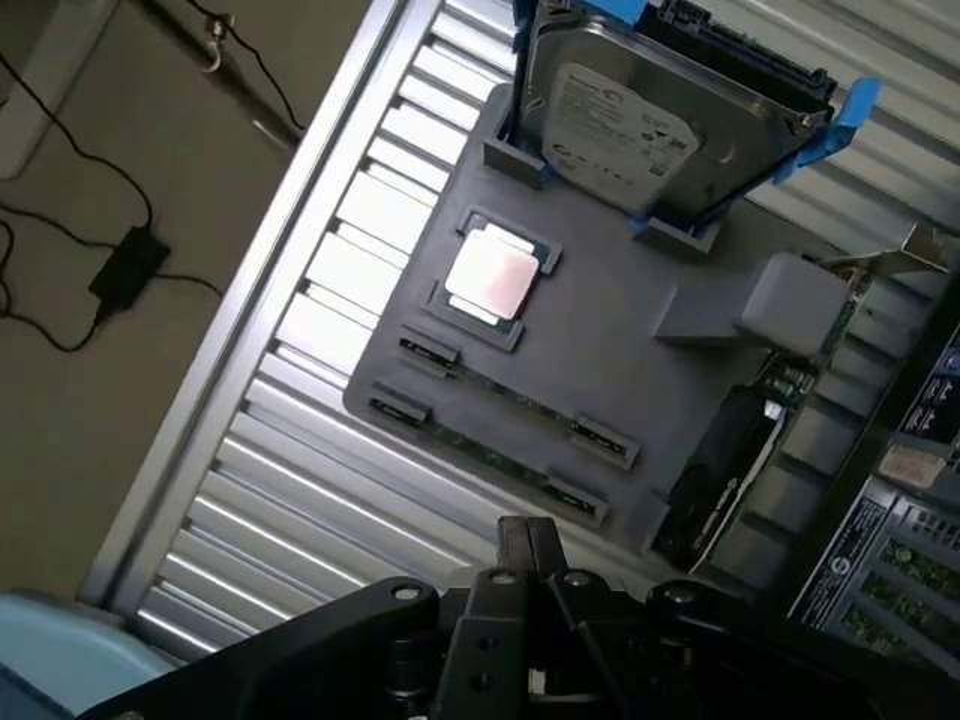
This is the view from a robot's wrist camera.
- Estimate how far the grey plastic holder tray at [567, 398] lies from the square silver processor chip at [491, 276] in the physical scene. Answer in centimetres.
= 8.1
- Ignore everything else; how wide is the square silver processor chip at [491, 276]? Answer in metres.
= 0.042
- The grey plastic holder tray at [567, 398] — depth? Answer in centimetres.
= 33.5
